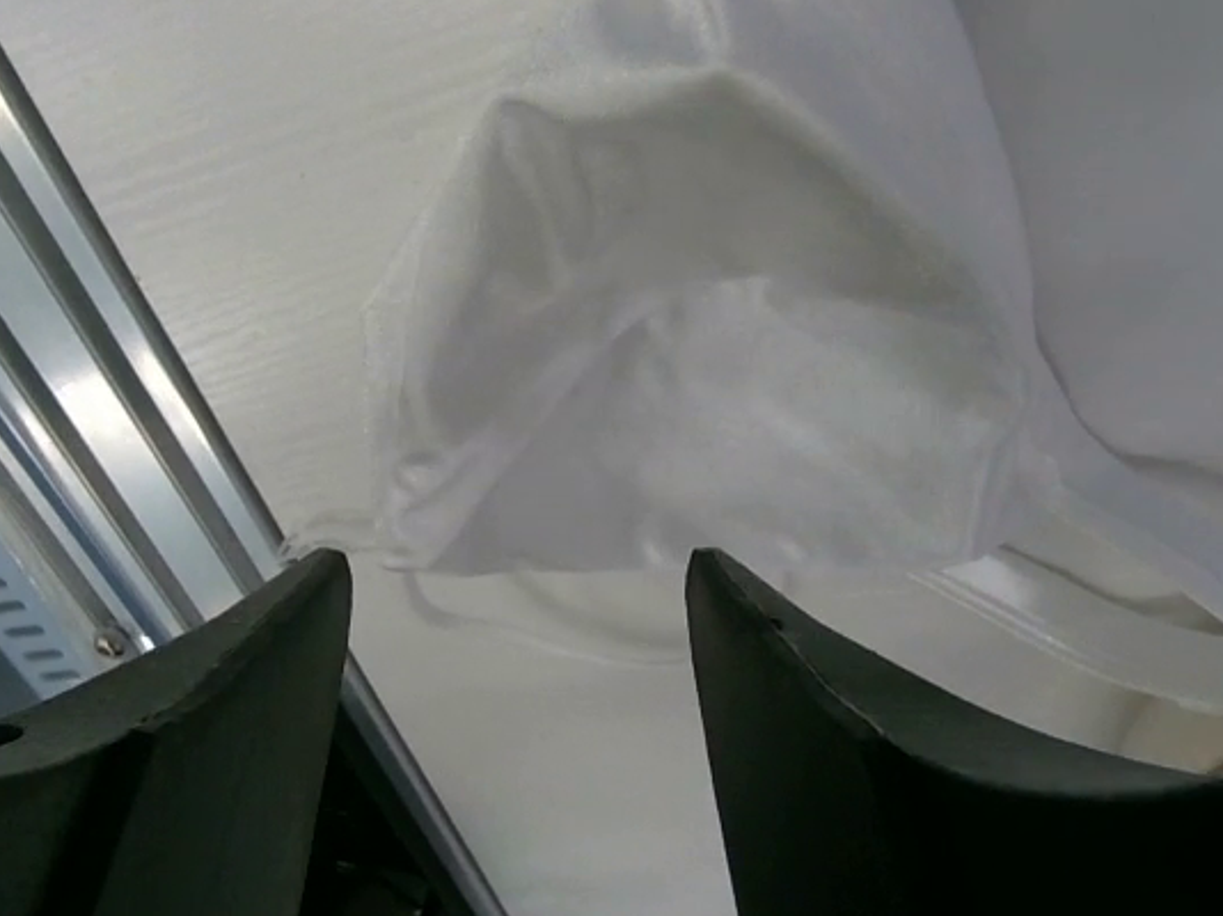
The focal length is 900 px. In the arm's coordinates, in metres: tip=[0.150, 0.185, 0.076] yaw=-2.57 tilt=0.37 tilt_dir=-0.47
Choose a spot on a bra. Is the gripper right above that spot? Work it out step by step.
Bra: pixel (720, 367)
Going straight down, the gripper lands at: (572, 388)
Offset right in the image ≈ 0.031 m
Offset up in the image ≈ 0.008 m
Image right, in the arm's axes = (cos(yaw), sin(yaw)) = (cos(-2.57), sin(-2.57)) = (-0.841, -0.541)
Image up, in the arm's axes = (-sin(yaw), cos(yaw)) = (0.541, -0.841)
Move = offset right × image right + offset up × image up = 0.031 × (-0.841, -0.541) + 0.008 × (0.541, -0.841) = (-0.022, -0.023) m
Target = tip + move = (0.150, 0.185) + (-0.022, -0.023) = (0.128, 0.162) m
Length of the move = √((-0.022)² + (-0.023)²) = 0.032 m
Lined up (within 0.02 m)? 0.032 ≥ 0.02, so no
